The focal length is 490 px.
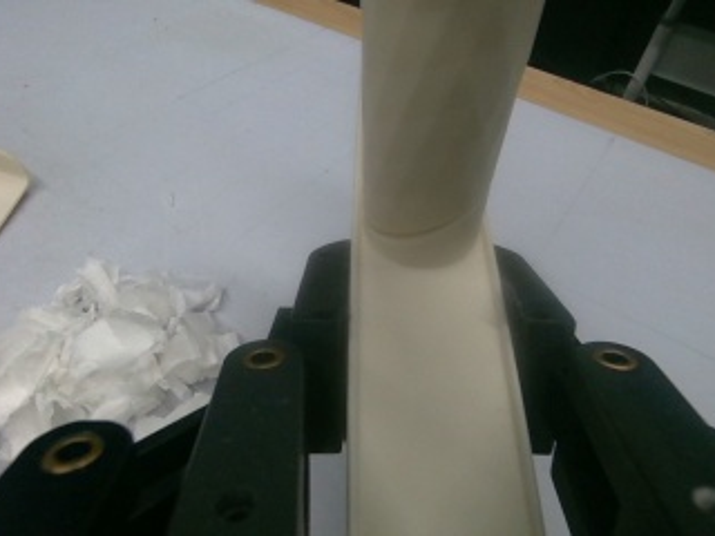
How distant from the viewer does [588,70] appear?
1.518 m

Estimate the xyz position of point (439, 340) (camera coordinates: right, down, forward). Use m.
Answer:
(0.014, 0.012, 0.082)

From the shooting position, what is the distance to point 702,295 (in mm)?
221

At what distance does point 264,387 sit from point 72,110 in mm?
303

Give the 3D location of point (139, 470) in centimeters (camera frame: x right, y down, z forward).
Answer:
(-2.8, 2.6, 6.3)

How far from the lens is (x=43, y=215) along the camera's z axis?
0.235 meters

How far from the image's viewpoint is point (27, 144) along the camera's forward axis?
27.3 cm

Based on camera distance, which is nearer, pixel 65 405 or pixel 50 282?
pixel 65 405

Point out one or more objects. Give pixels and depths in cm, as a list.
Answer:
- brush [436, 224]: 9.3 cm

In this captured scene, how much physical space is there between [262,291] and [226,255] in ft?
0.091

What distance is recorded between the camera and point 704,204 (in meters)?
0.267

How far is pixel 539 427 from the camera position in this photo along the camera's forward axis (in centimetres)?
7.8

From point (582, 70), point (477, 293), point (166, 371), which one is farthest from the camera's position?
point (582, 70)

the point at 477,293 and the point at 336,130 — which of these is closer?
the point at 477,293

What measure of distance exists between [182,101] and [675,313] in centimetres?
30.1

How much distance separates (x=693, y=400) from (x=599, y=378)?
15.7 centimetres

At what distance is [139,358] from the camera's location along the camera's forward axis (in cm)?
16.2

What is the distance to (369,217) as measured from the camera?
0.318ft
